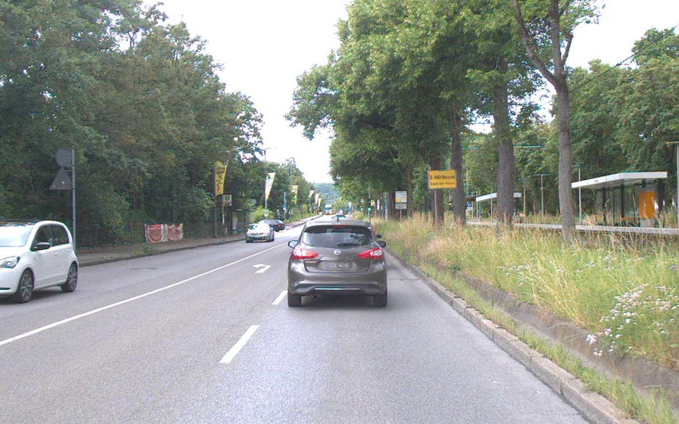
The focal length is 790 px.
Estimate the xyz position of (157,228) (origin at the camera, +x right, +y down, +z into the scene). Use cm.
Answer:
(-1058, 93, 4612)

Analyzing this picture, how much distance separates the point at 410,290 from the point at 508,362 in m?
8.80

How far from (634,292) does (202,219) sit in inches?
2245

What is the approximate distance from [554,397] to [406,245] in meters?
24.7

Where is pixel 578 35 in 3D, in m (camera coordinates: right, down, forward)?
(5.67, -3.99, 18.62)

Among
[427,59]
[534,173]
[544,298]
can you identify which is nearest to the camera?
[544,298]

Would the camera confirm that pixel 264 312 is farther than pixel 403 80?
No

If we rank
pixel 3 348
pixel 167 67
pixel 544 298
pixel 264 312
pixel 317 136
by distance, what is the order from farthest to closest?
pixel 167 67, pixel 317 136, pixel 264 312, pixel 544 298, pixel 3 348

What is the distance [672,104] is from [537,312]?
4304 centimetres

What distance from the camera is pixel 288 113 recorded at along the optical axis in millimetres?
38635

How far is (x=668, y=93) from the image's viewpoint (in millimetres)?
45582

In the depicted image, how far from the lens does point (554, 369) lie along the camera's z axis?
751cm

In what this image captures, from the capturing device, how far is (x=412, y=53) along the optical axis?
1990cm

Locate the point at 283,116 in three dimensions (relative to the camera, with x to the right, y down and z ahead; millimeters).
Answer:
(-2735, -4470, 38658)

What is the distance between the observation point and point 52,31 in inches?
1081

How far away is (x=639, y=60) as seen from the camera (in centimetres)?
4979

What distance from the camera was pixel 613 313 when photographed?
7.52 metres

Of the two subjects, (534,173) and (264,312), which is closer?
(264,312)

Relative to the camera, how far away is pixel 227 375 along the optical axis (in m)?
7.67

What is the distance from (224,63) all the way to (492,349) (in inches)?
1951

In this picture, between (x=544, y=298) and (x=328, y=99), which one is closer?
(x=544, y=298)

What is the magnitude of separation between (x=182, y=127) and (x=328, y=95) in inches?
464

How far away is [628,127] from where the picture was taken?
48.7 meters
